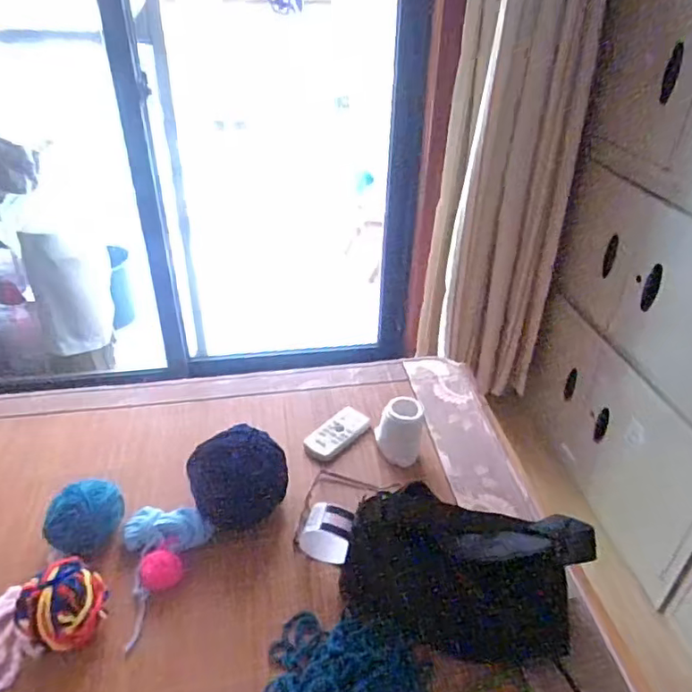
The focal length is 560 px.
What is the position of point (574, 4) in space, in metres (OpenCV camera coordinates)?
(0.456, -0.683, 1.113)

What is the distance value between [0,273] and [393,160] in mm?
1243

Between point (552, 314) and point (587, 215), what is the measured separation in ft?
0.921

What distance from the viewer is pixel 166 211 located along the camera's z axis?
154.1 cm

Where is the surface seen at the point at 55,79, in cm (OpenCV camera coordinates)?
(-108.2, -99.5, 207.9)

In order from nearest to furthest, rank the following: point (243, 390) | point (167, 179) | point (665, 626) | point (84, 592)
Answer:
point (84, 592), point (243, 390), point (665, 626), point (167, 179)

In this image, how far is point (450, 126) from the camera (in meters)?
1.368

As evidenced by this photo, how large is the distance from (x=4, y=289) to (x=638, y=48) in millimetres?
1802

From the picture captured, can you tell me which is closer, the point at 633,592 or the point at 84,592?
the point at 84,592

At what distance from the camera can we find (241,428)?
0.828m

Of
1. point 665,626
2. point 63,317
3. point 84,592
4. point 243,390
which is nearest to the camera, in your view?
point 84,592

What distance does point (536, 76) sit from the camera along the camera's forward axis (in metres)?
1.200

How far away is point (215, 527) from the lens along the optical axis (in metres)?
0.783

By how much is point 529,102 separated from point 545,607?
3.403 feet

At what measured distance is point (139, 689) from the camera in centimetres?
63.5

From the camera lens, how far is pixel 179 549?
0.754 metres

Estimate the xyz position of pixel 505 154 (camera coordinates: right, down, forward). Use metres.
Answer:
(0.366, -0.440, 1.279)

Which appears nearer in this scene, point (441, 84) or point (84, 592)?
point (84, 592)

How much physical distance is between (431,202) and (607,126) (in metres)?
0.447

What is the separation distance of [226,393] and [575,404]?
0.891 meters

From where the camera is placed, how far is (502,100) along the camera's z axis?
4.024 feet

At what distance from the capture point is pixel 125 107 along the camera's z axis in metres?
1.403
